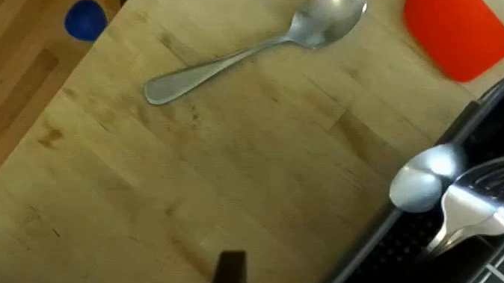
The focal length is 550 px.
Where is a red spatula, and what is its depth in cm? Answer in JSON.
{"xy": [461, 33], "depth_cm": 42.3}
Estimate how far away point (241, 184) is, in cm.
45.6
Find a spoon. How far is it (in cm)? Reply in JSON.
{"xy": [434, 167], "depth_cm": 27.6}
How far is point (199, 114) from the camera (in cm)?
45.9
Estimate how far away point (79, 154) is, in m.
0.473
